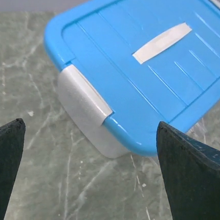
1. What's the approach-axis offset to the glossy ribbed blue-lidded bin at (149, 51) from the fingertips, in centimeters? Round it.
18 centimeters.
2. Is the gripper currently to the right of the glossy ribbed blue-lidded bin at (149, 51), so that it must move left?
Nope.
